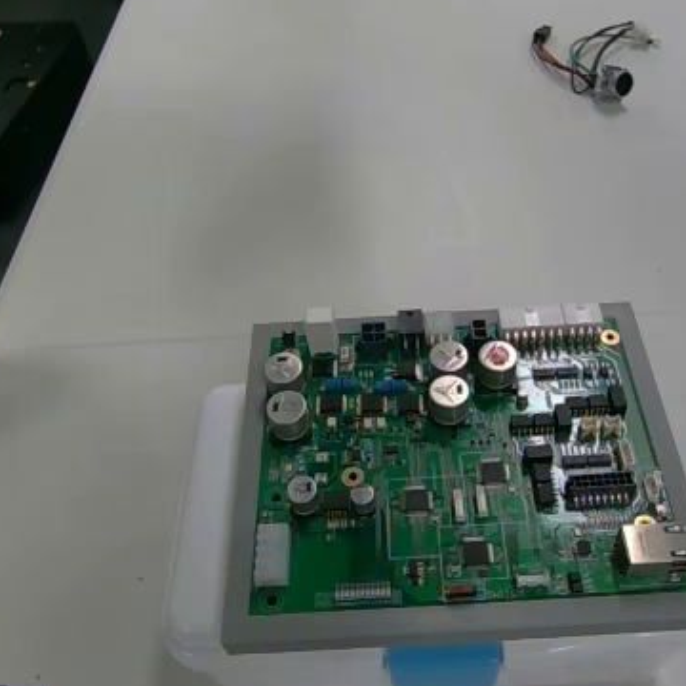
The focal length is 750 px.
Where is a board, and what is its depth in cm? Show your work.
Position in the image: (385, 498)
Endpoints: (260, 467), (652, 449)
Apparent span = √((652 - 260)² + (467 - 449)²) = 392 px
True span ≈ 16.9 cm
Depth = focal length × true span / apparent span = 750 × 16.9 / 392 = 32.3 cm
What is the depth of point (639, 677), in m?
0.401
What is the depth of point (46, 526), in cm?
47.5
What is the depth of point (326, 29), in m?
0.885
